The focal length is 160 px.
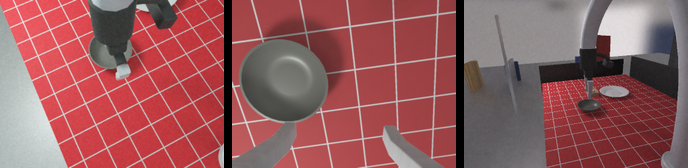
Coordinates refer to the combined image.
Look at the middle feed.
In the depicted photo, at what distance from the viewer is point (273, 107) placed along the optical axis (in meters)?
0.22

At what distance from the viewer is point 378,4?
201 mm

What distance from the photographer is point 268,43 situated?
185 millimetres

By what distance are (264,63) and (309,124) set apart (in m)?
0.11

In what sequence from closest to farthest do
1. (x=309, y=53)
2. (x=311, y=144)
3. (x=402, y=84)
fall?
(x=309, y=53)
(x=402, y=84)
(x=311, y=144)

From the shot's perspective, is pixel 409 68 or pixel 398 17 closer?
pixel 398 17

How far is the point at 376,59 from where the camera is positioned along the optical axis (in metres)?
0.22

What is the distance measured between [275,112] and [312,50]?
4.00 inches

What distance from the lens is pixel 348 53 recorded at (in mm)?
218

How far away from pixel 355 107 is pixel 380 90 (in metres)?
0.05

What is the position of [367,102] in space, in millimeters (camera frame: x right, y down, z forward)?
(37, 29, 240)

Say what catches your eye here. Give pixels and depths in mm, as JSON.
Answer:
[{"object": "bowl", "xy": [283, 80], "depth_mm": 221}]

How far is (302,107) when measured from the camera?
0.23 m

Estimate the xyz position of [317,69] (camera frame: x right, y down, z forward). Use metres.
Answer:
(-0.035, -0.019, 0.208)

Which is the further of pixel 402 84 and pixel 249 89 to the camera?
pixel 402 84

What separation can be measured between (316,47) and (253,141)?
182 millimetres

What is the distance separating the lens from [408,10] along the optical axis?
0.20 meters

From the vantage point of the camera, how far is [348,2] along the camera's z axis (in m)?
0.20
